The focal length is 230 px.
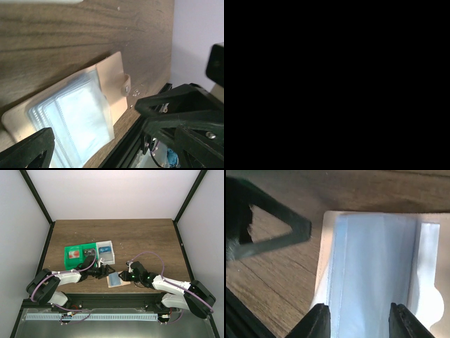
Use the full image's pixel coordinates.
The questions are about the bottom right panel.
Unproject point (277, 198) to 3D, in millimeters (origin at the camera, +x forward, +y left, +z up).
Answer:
(259, 67, 61)

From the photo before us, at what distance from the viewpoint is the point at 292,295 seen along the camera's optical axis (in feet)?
0.77

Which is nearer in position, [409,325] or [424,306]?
[409,325]

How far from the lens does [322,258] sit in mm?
204

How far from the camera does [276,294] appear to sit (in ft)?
0.83

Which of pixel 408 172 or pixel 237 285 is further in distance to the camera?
pixel 237 285

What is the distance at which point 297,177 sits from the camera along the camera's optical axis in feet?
0.77

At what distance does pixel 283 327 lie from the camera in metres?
0.24

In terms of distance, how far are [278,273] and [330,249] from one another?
0.08m

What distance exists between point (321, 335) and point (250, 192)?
0.428 ft

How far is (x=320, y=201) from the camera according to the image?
8.23 inches

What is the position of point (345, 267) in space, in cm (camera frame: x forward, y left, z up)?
(16.7, -0.6, -0.9)

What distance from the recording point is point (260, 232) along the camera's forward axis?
0.28 m

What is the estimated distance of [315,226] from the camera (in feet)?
0.70

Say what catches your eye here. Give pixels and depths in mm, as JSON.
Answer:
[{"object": "panel", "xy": [369, 282], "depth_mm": 151}]

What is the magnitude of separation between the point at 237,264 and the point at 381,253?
0.23 m

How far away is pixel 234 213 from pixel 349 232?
9.1cm

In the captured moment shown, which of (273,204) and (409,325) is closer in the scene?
(409,325)
